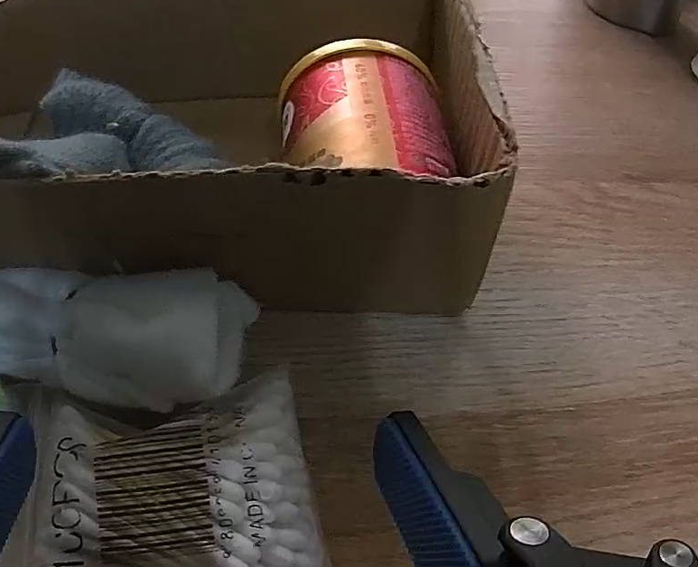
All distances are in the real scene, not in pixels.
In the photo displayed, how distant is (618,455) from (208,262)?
14.1 centimetres

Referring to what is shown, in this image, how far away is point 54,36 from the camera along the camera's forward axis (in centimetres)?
21.0

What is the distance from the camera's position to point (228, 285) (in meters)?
0.149

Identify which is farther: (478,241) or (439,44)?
(439,44)

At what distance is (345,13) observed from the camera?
21.2cm

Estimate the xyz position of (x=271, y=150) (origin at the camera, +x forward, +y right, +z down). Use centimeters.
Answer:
(22.5, -3.1, -5.5)

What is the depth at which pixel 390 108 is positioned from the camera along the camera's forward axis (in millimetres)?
153

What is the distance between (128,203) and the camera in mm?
135

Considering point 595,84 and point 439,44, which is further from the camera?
point 595,84

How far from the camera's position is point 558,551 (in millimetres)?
76

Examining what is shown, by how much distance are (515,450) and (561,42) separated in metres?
0.241

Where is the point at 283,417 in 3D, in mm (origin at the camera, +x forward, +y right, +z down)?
(135, -16, 33)

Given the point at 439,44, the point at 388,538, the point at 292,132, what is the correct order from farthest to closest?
the point at 439,44 → the point at 292,132 → the point at 388,538

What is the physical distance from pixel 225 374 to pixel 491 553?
0.081m

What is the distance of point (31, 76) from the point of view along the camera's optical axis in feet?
0.737

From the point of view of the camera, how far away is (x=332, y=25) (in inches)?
8.51

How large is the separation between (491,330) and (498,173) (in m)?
0.067

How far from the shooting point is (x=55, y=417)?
0.444ft

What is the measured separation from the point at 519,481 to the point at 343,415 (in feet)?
0.187

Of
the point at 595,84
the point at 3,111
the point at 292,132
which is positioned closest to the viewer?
the point at 292,132

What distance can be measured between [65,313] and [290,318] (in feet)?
0.237

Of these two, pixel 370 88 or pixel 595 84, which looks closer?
pixel 370 88

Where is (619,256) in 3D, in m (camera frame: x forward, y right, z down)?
(0.198, 0.107, -0.009)
